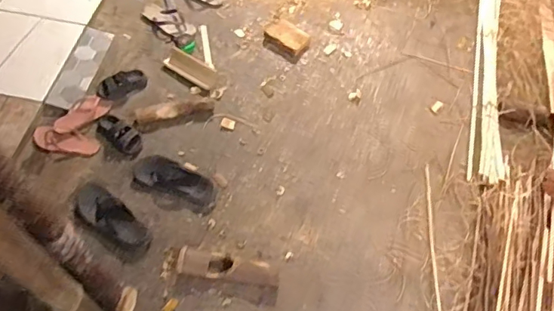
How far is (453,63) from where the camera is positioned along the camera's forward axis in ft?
6.320

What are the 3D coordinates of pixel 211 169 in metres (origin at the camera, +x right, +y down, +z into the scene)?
(-0.223, 0.048, 1.653)

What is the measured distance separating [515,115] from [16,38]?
6.311ft

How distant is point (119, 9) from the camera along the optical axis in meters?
2.025

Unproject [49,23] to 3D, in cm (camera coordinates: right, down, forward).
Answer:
(-91.8, -53.4, 195.2)

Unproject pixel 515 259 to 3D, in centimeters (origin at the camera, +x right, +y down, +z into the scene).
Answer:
(70.3, 30.6, 142.8)

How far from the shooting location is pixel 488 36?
6.613 ft

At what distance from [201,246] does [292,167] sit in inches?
16.50

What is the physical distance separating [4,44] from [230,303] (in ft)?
4.415

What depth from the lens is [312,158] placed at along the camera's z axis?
1.708 m

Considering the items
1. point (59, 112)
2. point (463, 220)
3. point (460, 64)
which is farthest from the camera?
point (460, 64)

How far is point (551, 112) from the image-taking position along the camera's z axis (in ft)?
5.589

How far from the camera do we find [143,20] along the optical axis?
2003mm

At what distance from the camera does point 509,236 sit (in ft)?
4.845

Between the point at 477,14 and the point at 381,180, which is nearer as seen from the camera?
the point at 381,180

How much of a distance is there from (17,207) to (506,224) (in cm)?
135.5

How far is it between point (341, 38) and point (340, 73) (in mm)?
215

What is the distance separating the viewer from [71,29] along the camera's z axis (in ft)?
6.320

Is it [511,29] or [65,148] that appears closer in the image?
[65,148]

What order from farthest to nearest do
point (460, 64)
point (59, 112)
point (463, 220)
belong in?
1. point (460, 64)
2. point (59, 112)
3. point (463, 220)

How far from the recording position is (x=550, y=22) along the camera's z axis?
1.949 meters

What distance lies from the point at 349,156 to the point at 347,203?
0.188 meters
